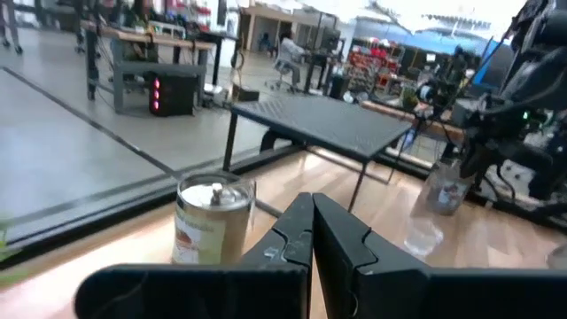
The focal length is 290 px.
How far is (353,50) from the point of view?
12.987 feet

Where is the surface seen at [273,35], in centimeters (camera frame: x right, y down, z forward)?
(-18.3, -191.1, 431.3)

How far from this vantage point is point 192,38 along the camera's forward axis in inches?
131.22

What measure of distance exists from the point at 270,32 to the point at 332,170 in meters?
4.174

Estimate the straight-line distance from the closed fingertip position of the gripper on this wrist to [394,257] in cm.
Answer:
5.1

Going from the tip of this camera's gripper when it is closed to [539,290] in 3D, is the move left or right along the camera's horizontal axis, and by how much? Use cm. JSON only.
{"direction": "right", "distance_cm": 2.1}

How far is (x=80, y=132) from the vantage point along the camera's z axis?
2460 millimetres

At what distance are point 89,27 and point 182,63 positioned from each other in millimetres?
1095

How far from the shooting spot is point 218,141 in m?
2.968

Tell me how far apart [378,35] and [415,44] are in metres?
0.509

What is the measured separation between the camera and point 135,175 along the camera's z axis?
2037 mm

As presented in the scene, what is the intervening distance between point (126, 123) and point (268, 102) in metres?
2.858

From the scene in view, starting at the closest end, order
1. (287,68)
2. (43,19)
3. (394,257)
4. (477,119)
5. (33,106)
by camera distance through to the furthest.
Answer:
(394,257)
(477,119)
(33,106)
(287,68)
(43,19)

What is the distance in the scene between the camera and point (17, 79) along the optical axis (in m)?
3.277

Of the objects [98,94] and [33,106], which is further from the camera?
[98,94]

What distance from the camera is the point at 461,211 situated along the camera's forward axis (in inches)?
23.10

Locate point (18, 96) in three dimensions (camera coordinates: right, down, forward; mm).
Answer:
(-2690, -661, 2860)

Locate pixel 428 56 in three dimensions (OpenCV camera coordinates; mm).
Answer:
(1816, -1341, 3621)

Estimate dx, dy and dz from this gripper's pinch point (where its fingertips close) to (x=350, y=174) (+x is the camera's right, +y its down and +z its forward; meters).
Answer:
(0.137, 0.009, 0.542)

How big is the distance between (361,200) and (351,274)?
50.0cm

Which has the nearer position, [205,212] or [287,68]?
[205,212]

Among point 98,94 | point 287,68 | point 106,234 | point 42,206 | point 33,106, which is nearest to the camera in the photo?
point 106,234

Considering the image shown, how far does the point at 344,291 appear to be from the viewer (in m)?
0.066

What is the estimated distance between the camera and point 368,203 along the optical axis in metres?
0.534

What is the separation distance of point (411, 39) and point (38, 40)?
18.831 feet

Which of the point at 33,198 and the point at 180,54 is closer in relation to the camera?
the point at 33,198

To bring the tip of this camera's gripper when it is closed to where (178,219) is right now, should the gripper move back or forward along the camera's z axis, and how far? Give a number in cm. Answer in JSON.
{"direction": "forward", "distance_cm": 16.9}
